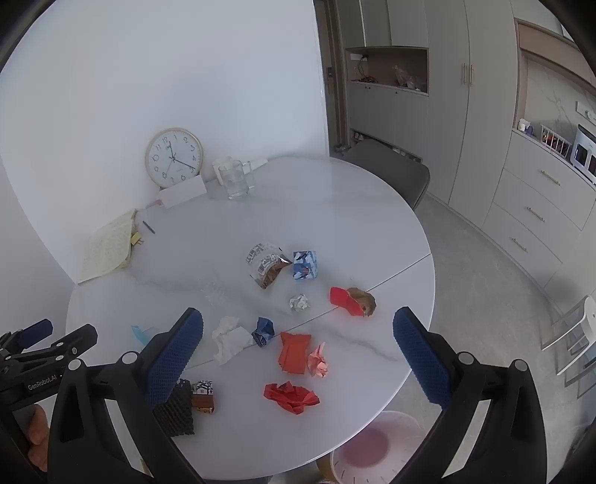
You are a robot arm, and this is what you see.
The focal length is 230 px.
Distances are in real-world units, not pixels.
The estimated distance from pixel (431, 168) to pixel (277, 182) is 66 inches.
Pixel (277, 182) lies at roughly 33 inches from the camera.
The camera sees pixel (290, 419) at a depth of 12 inches.
